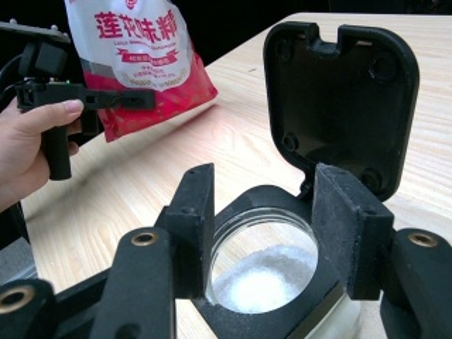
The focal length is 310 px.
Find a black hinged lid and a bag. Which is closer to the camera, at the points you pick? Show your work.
Black hinged lid: at (341, 85), depth ≈ 12.1 cm
Bag: at (133, 44), depth ≈ 32.0 cm
Compare the depths: 12.1 < 32.0
Closer: black hinged lid
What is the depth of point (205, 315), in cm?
13.2
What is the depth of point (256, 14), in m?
1.44
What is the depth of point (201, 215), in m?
0.07
